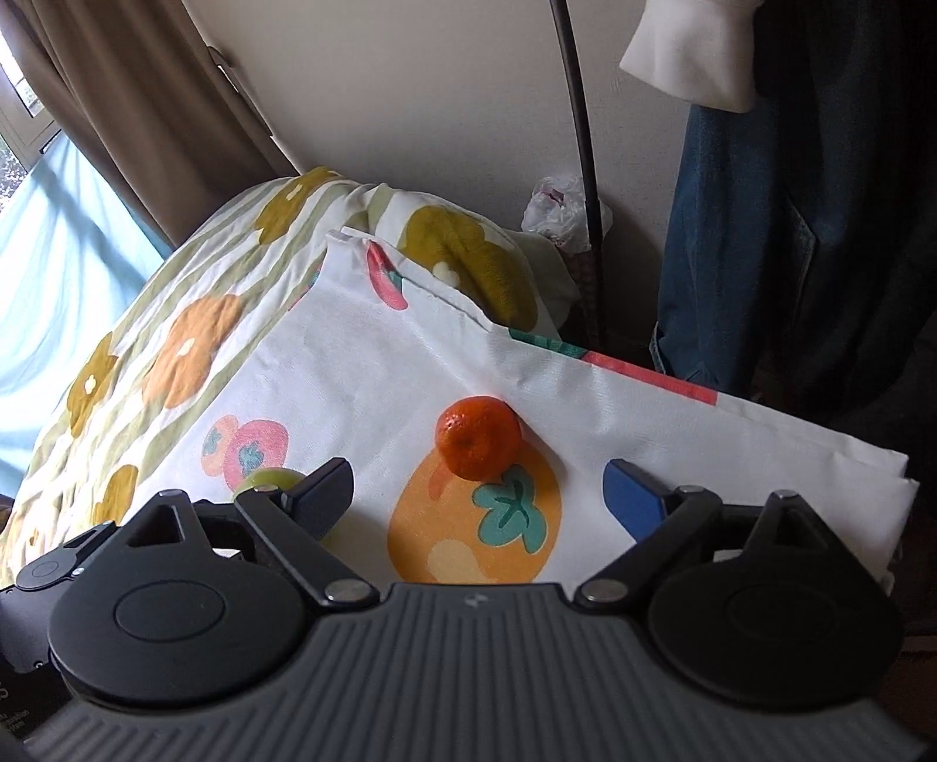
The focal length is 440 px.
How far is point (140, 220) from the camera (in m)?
1.051
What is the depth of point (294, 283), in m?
0.690
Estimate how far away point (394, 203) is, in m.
0.657
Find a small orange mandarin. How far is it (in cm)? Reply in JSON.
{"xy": [478, 435], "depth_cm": 18.6}
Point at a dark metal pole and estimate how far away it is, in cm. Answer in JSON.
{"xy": [583, 147], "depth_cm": 43.3}
